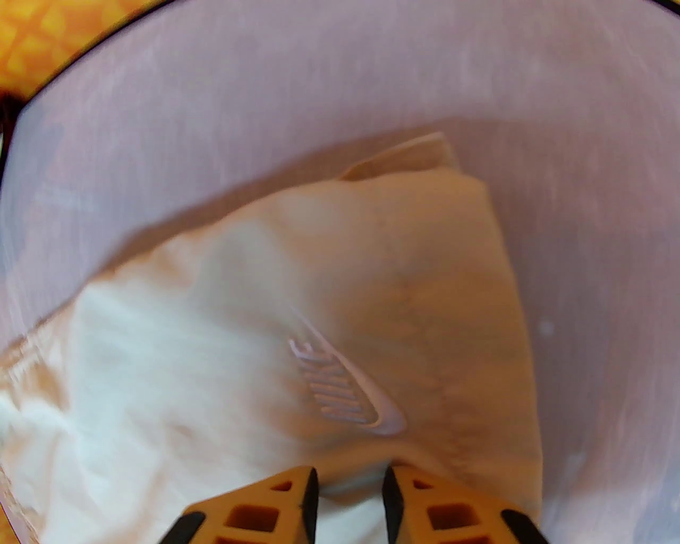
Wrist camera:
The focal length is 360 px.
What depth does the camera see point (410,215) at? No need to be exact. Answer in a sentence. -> Point (410,215) sits about 8 centimetres away.
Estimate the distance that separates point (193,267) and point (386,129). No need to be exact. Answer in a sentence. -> It comes to 7 centimetres.
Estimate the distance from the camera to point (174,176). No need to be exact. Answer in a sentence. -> That's 11 centimetres.
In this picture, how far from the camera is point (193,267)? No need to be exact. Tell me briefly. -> About 10 centimetres from the camera.
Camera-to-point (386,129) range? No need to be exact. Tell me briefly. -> About 9 centimetres.
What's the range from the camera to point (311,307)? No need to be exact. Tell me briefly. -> Approximately 9 centimetres.
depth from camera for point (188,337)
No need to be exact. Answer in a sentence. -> I'd say 10 centimetres.
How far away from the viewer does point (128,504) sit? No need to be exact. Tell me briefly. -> Estimated at 12 centimetres.
